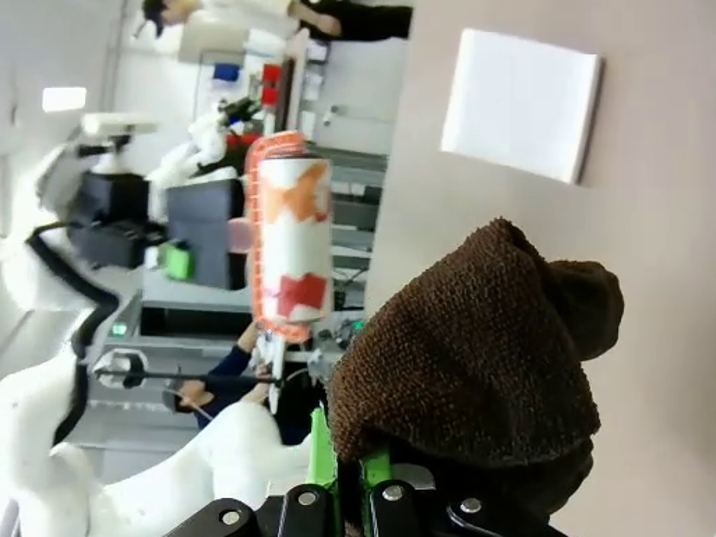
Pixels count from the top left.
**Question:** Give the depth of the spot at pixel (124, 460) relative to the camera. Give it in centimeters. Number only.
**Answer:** 354.2

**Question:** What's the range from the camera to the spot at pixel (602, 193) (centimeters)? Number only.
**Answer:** 35.4

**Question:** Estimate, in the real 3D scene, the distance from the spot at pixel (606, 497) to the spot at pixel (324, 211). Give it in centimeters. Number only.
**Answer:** 28.1

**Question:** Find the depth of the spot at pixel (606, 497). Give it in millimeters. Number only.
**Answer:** 309

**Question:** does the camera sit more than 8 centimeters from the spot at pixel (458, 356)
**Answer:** Yes.

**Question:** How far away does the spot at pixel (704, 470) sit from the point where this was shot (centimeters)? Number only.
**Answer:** 23.3

